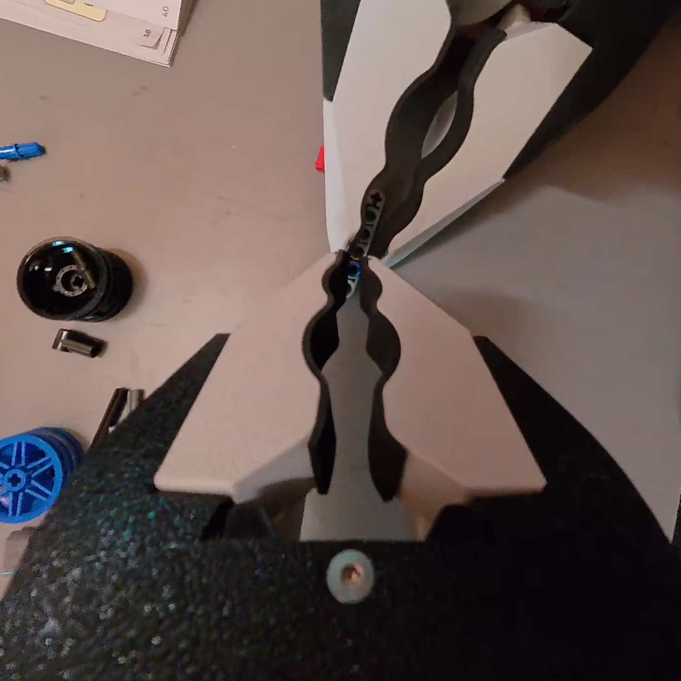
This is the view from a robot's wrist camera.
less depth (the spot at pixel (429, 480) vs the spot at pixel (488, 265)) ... the spot at pixel (429, 480)
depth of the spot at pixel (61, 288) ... 0.15 meters
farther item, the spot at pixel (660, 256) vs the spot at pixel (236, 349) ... the spot at pixel (660, 256)
